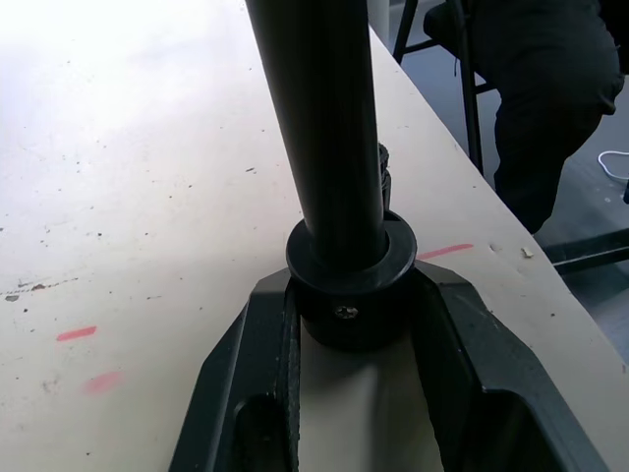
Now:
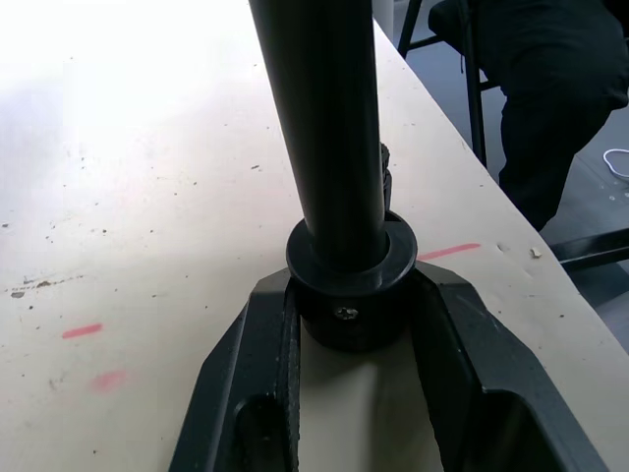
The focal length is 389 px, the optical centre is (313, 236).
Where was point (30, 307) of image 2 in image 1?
[25, 310]
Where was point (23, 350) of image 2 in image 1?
[17, 353]
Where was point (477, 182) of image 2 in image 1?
[470, 183]
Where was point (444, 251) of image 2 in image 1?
[438, 251]
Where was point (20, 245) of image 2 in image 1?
[14, 248]
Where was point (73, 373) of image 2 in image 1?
[67, 375]
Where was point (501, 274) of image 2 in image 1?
[494, 274]
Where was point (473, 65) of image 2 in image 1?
[468, 68]
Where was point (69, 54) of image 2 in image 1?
[65, 58]
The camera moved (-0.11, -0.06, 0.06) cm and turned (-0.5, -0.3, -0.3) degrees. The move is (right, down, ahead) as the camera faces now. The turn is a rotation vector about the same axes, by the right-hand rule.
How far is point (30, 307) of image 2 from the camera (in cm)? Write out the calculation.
Match in image 1: (25, 310)
Lens distortion: small
With the camera's turn undone = (25, 310) rotated by (0.5, 0.3, 0.3) degrees = (28, 305)
Parallax in x = 28 - 30 = -2 px, too small to triangulate
Depth ~ 11.3 cm
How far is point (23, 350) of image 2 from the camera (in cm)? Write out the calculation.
Match in image 1: (17, 353)
Lens distortion: small
With the camera's turn undone = (17, 353) rotated by (0.5, 0.3, 0.3) degrees = (20, 347)
Parallax in x = 20 - 23 = -3 px, too small to triangulate
Depth ~ 10.4 cm
